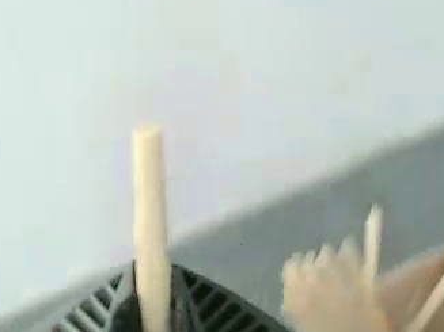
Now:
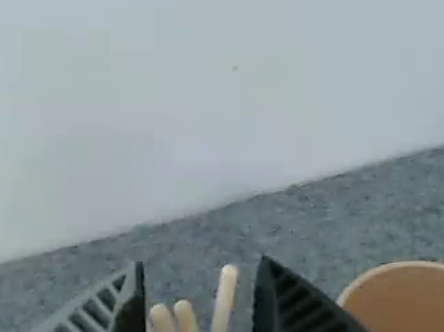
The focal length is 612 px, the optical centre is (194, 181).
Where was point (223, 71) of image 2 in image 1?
[349, 37]
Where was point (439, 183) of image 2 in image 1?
out of view
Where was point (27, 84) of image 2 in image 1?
[185, 82]
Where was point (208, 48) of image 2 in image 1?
[332, 20]
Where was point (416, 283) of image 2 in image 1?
out of view
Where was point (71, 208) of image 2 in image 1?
[230, 179]
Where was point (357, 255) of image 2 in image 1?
out of view
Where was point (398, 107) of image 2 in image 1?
out of view
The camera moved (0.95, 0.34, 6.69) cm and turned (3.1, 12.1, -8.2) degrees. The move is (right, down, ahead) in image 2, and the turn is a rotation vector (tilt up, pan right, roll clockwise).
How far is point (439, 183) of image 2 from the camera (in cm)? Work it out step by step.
Same point in image 1: out of view, so can't triangulate
Estimated depth ~ 55.3 cm
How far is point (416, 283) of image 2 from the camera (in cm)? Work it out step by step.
Same point in image 1: out of view, so can't triangulate
Estimated depth ~ 23.0 cm
